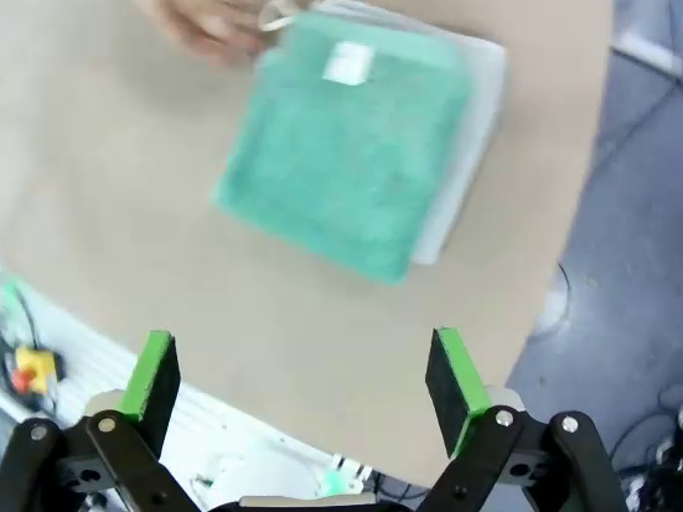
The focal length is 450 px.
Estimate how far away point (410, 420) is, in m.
0.40
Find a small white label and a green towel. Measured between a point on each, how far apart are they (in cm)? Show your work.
Small white label: pixel (346, 62), depth ≈ 33.1 cm
Green towel: pixel (355, 139), depth ≈ 33.2 cm
Offset in the image plane ≈ 6.1 cm
Depth offset = 33.2 − 33.1 = 0.1 cm
Straight-line distance = √(offset in the image plane² + depth offset²) = √(6.1² + 0.1²) = 6.1 cm
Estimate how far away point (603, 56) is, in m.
0.30
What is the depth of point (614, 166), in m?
1.00
